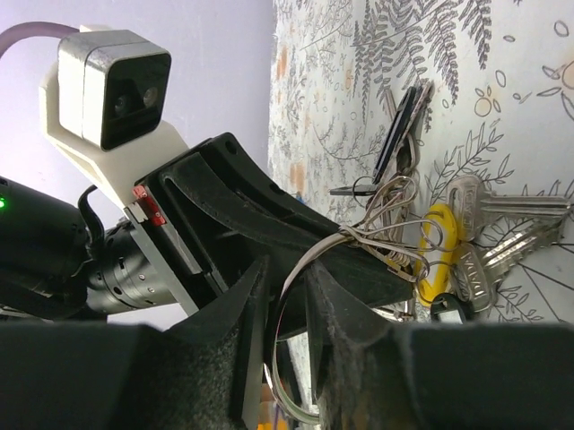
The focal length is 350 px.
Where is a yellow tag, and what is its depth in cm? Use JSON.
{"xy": [435, 284], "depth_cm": 14.9}
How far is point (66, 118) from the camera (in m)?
0.15
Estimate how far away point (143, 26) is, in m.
0.57
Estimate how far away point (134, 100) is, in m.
0.15
